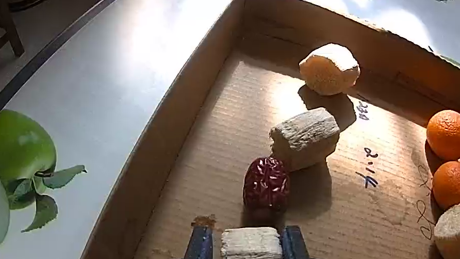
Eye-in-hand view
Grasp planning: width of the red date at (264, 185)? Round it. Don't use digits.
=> Two centimetres
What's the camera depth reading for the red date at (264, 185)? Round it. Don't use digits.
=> Fourteen centimetres
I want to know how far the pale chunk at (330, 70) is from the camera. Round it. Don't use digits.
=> Eighteen centimetres
